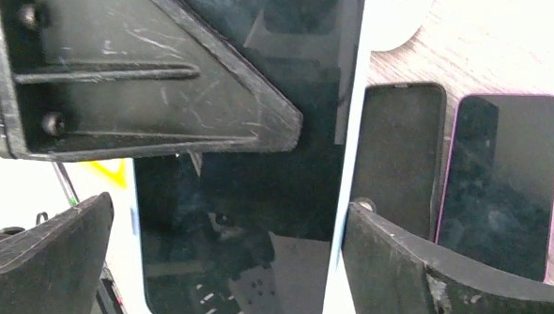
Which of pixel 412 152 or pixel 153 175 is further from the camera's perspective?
pixel 412 152

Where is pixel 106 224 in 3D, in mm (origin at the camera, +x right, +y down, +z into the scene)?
(-61, 24, 140)

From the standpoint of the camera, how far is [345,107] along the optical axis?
127 mm

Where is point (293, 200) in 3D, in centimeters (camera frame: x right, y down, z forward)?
(0.5, 1.5, 13.9)

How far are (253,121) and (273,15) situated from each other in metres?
0.031

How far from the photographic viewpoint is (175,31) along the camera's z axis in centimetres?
10.8

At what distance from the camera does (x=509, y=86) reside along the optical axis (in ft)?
1.147

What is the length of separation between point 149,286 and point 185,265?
0.019 m

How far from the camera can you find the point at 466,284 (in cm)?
7.6

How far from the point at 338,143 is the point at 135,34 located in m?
0.069

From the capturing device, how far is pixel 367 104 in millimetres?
393

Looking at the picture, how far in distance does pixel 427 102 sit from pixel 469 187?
8.2cm

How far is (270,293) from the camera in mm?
154

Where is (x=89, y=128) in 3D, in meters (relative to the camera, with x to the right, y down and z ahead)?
(-0.056, -0.009, 0.115)

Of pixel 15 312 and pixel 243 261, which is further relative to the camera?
pixel 243 261

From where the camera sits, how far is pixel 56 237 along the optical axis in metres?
0.099

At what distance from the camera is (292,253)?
147 mm

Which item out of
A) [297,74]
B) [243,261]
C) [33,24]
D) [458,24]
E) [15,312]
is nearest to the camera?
[15,312]

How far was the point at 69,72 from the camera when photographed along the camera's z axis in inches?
4.06

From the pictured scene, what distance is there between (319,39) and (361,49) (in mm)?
12

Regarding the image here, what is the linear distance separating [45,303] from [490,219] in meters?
0.314

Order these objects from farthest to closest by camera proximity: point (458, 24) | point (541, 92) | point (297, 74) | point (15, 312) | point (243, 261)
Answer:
point (458, 24), point (541, 92), point (243, 261), point (297, 74), point (15, 312)

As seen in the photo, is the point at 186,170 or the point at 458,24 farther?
the point at 458,24
